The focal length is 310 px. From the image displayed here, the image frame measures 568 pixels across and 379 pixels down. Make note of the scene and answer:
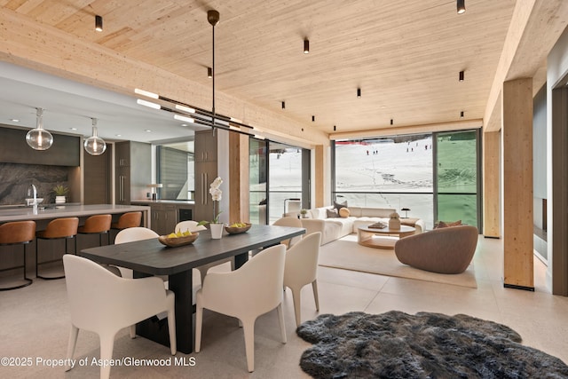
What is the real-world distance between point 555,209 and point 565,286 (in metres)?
0.86

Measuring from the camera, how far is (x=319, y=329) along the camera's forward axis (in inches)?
102

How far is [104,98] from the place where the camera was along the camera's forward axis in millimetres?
4355

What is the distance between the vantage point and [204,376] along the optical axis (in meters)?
2.01

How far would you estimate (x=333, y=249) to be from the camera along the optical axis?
5785 millimetres

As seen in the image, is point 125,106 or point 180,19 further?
point 125,106

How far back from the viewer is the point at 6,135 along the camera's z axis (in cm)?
654

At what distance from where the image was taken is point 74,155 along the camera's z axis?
770 centimetres

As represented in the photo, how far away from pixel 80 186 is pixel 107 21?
6.06m

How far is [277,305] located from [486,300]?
2.46 m

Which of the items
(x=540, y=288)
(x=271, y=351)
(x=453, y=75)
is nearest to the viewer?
(x=271, y=351)

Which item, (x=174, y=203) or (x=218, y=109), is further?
(x=174, y=203)

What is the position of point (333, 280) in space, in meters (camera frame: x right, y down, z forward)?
(0.64, 1.19, 4.03)

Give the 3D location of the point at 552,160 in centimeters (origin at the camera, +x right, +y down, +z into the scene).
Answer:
(304, -33, 351)

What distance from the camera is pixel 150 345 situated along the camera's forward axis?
2434 millimetres

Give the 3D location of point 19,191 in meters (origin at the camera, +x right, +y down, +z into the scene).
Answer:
(-5.94, 0.04, 6.98)

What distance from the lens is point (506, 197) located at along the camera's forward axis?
12.3ft

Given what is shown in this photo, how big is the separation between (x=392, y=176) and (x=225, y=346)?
7601 millimetres

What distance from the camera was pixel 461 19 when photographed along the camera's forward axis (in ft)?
9.92

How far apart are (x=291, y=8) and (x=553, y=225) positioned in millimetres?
3672

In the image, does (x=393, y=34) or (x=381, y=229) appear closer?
(x=393, y=34)

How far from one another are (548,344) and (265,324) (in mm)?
2233

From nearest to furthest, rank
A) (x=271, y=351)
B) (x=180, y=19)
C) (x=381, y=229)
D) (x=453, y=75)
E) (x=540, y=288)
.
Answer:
(x=271, y=351) → (x=180, y=19) → (x=540, y=288) → (x=453, y=75) → (x=381, y=229)
